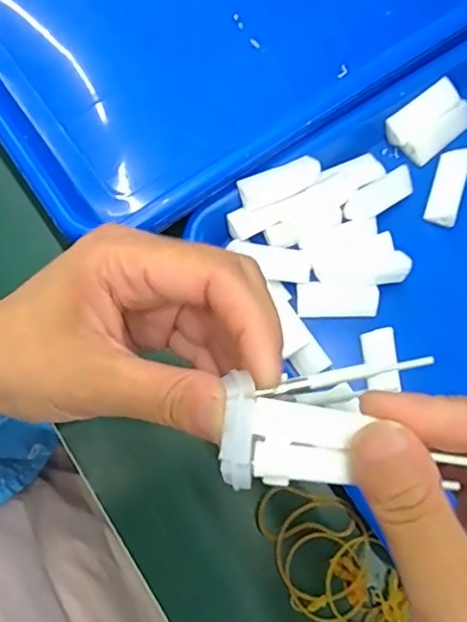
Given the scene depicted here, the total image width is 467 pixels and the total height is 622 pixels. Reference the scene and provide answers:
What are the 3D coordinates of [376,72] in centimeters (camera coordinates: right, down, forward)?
(8.3, -13.9, 33.2)

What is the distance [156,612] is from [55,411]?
226 millimetres

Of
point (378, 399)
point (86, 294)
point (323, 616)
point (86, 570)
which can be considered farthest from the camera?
point (86, 570)

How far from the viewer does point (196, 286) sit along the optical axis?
18.2 cm

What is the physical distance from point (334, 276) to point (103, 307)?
0.171 m

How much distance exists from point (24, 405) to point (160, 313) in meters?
0.059

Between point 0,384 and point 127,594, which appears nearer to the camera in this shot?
point 0,384

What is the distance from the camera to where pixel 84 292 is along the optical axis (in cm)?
19.2

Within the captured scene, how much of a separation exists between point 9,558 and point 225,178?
220 mm

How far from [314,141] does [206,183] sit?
71 mm

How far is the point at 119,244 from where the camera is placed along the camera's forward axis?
189mm

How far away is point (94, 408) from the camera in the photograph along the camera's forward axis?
0.188 meters

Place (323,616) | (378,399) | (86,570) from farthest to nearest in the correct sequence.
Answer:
1. (86,570)
2. (323,616)
3. (378,399)

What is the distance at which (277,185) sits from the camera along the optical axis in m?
0.328

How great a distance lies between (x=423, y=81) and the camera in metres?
0.344

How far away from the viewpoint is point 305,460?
171mm

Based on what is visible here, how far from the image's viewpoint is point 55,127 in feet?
1.147

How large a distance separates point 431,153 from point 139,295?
0.802 ft

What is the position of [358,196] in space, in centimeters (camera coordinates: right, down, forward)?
(7.3, -6.6, 32.7)

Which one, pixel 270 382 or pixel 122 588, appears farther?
pixel 122 588

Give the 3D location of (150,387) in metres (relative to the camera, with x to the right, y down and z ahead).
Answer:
(-0.027, 0.025, 0.186)

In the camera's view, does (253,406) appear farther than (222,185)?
No

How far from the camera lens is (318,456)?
170 mm
